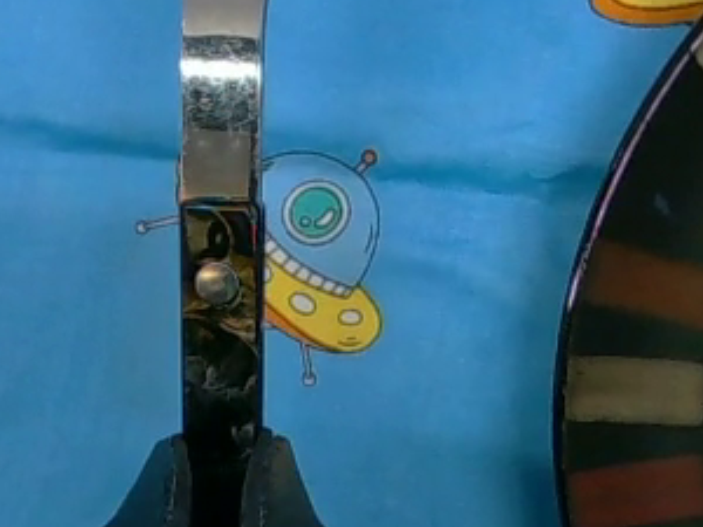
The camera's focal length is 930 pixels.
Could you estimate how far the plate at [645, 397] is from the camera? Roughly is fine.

about 17 cm

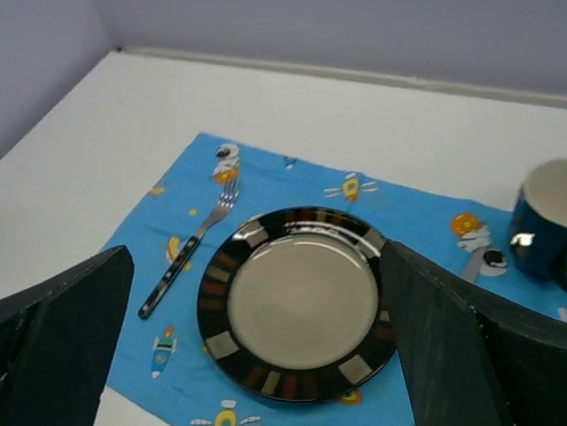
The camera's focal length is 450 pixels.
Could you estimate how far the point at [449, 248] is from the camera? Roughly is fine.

about 50 cm

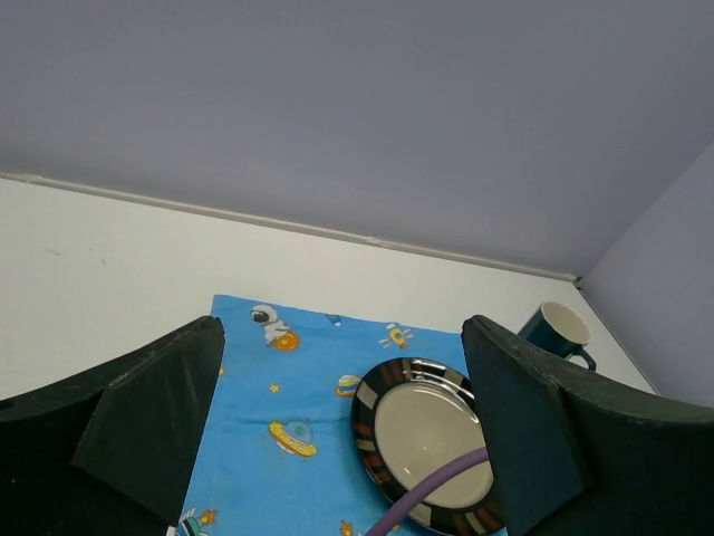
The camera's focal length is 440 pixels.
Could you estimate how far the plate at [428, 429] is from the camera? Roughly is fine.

about 53 cm

